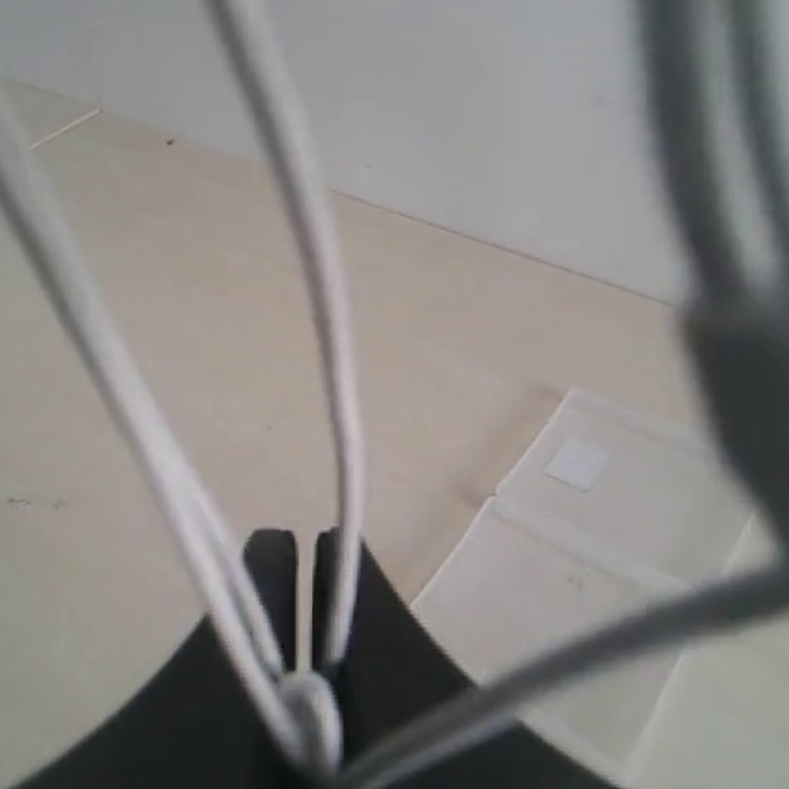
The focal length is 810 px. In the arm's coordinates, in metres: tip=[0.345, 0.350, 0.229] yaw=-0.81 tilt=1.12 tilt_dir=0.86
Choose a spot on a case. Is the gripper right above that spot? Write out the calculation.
Case: at (600, 576)
Spot straight below the gripper: below the picture
Gap right in the picture ≈ 0.102 m
Gap up in the picture ≈ 0.140 m
Picture right, in the arm's axes = (cos(yaw), sin(yaw)) = (cos(-0.81), sin(-0.81)) = (0.689, -0.724)
Picture up, in the arm's axes = (-sin(yaw), cos(yaw)) = (0.724, 0.689)
Move = gap right × picture right + gap up × picture up = 0.102 × (0.689, -0.724) + 0.140 × (0.724, 0.689) = (0.172, 0.023) m
New position = tip + move = (0.345, 0.350) + (0.172, 0.023) = (0.517, 0.373) m
Distance to move = √(0.172² + 0.023²) = 0.174 m
Lined up (within 0.02 m)? 0.174 ≥ 0.02, so no
